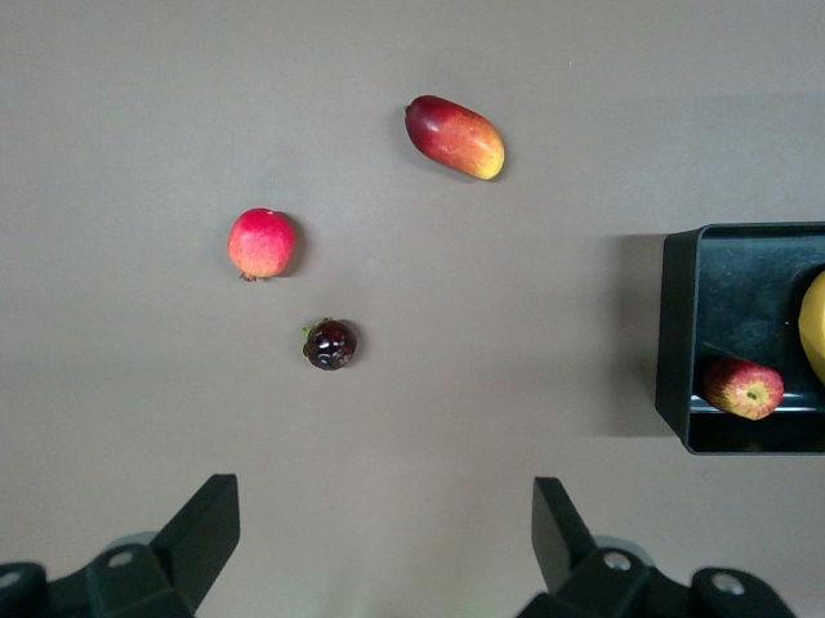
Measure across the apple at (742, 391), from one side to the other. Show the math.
True size: about 6.1 cm
Opposite edges: (734, 415), (752, 362)
Size in the image = sqrt((752 - 734)^2 + (415 - 362)^2) = 56 px
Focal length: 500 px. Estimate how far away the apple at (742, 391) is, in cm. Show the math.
Distance from the camera = focal length * true size / size in the image = 500 * 6.1 / 56 = 54.5 cm
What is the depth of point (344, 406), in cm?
64.7
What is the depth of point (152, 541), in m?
0.115
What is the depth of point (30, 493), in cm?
69.3
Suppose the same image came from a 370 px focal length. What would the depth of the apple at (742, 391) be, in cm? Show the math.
Distance from the camera = focal length * true size / size in the image = 370 * 6.1 / 56 = 40.3 cm
